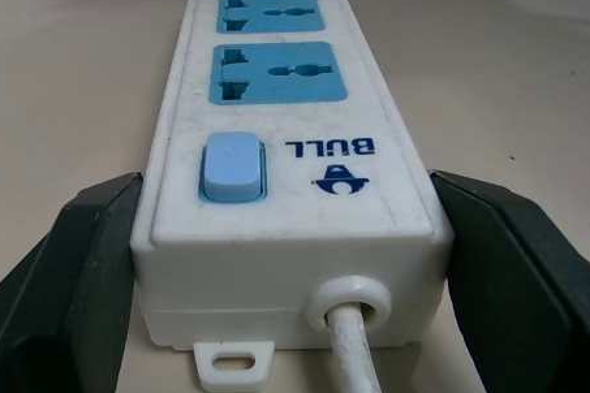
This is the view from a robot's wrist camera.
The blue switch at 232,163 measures 1 centimetre across.
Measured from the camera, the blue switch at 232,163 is 10 centimetres away.
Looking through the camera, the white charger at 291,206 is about 9 centimetres away.
